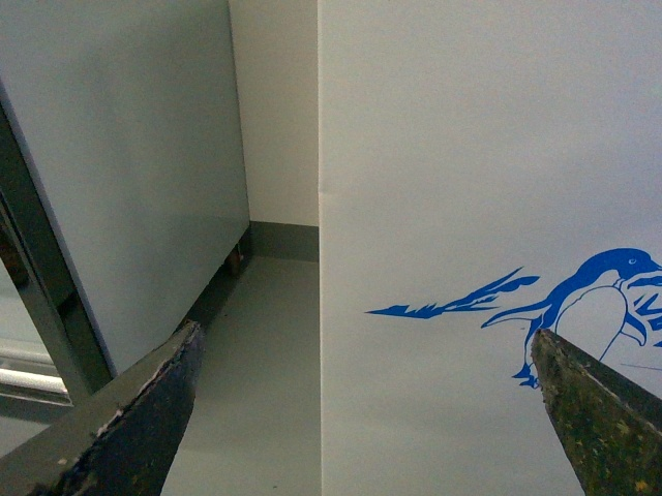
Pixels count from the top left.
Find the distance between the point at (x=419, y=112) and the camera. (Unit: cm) 23.1 cm.
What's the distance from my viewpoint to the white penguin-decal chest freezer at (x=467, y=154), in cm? 24.0 cm.
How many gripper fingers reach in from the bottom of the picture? two
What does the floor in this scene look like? It is a plain, smooth grey floor.
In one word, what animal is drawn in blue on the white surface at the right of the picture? penguin
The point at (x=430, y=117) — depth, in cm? 23.2 cm.
